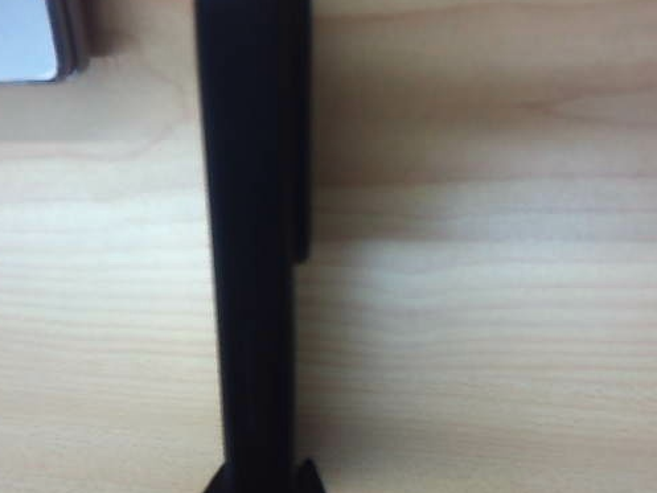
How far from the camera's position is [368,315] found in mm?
163

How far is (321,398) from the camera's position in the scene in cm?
17.6

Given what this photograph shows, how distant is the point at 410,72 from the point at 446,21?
1.3 centimetres

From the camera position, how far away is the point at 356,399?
0.174 metres

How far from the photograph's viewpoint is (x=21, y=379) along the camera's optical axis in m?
0.188

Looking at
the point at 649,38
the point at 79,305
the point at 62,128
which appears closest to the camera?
the point at 649,38

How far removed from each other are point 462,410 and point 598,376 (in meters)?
0.037

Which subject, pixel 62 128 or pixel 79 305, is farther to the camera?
pixel 79 305

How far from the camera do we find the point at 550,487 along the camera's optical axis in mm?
177

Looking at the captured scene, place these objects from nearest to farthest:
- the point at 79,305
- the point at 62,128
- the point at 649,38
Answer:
1. the point at 649,38
2. the point at 62,128
3. the point at 79,305

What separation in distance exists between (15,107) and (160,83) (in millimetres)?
40

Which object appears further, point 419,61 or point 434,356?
point 434,356

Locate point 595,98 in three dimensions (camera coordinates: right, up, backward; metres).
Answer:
(0.059, 0.033, -0.134)

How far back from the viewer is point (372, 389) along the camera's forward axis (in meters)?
0.172

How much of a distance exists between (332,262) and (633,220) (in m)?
0.074

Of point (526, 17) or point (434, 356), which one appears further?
point (434, 356)

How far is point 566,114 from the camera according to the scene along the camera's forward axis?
0.136 meters

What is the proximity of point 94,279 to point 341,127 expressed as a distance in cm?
8.3

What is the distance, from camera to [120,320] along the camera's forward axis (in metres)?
0.175

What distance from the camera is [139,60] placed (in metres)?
0.145

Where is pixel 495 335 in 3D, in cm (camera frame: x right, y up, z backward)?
(4.4, -2.4, -16.0)

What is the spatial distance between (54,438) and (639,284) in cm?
18.0

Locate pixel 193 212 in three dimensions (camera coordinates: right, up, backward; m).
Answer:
(-0.036, 0.009, -0.158)
